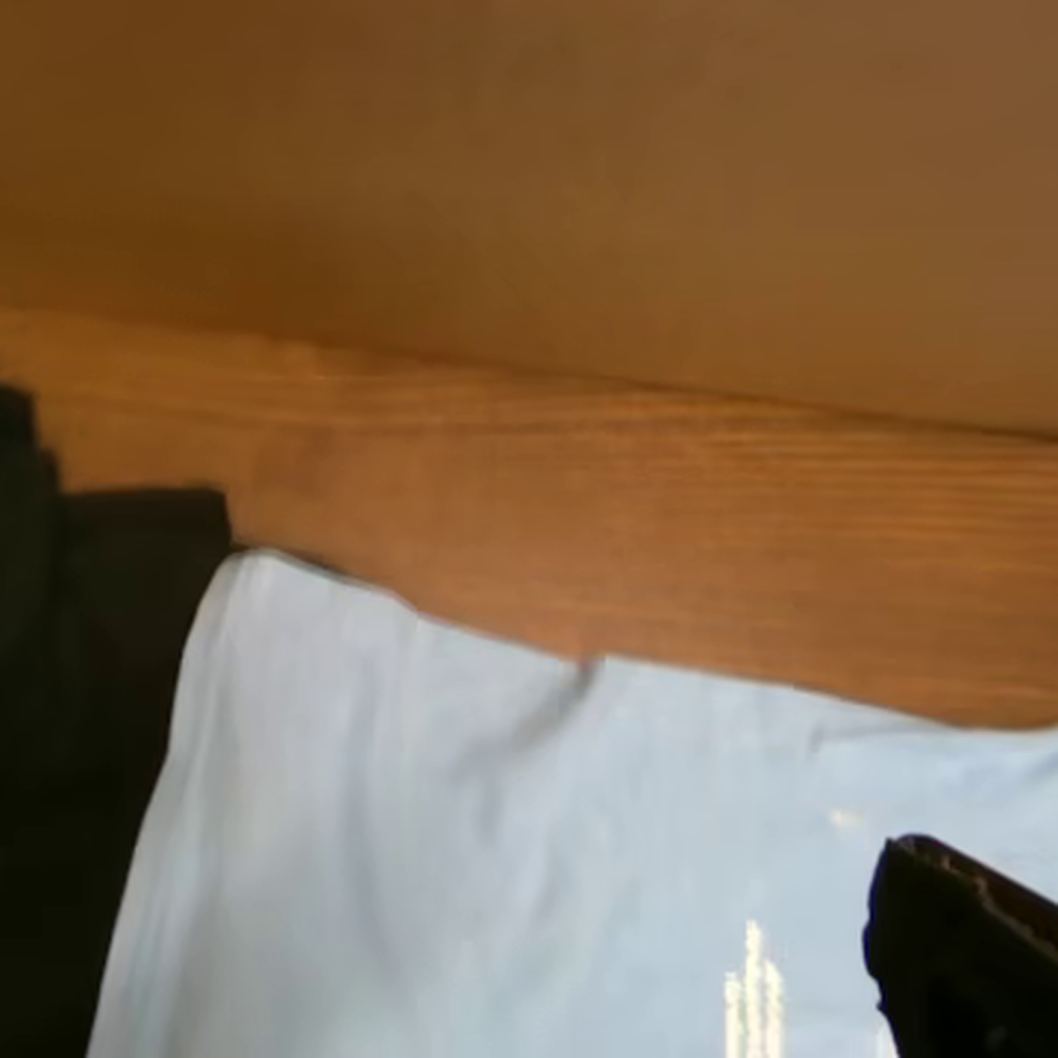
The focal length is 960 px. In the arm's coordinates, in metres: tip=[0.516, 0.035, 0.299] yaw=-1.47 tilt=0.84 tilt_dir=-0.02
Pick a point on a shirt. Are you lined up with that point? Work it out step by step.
Shirt: pixel (506, 856)
Where the gripper would land if it went straight down: (310, 900)
Error right in the picture ~ 0.079 m
Error up in the picture ~ 0.017 m
Picture right, in the arm's axes = (cos(yaw), sin(yaw)) = (cos(-1.47), sin(-1.47)) = (0.101, -0.995)
Picture up, in the arm's axes = (-sin(yaw), cos(yaw)) = (0.995, 0.101)
Move = error right * picture right + error up * picture up = 0.079 * (0.101, -0.995) + 0.017 * (0.995, 0.101) = (0.025, -0.077) m
Goal = tip + move = (0.516, 0.035) + (0.025, -0.077) = (0.541, -0.042) m
Distance to move = sqrt(0.025**2 + (-0.077)**2) = 0.081 m
Lined up (within 0.02 m)? 0.081 >= 0.02, so no
